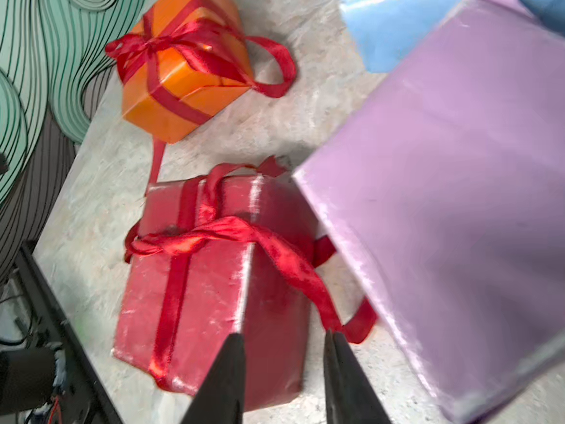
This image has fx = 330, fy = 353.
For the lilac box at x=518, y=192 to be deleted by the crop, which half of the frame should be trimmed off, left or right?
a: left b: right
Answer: b
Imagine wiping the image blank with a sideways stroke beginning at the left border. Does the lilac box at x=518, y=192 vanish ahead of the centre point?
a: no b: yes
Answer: a
